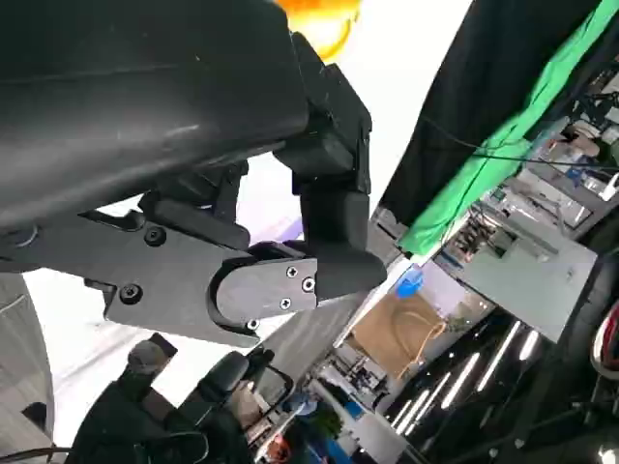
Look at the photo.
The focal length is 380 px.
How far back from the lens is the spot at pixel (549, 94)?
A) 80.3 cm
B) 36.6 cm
A
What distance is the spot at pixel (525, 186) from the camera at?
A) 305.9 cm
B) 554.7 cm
B
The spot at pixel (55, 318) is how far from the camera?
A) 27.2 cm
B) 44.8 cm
A
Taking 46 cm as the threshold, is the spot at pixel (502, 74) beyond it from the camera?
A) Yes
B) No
A
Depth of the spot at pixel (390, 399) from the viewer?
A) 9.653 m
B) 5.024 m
B
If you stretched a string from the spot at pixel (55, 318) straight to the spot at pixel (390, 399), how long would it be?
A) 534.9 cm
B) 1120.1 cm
A
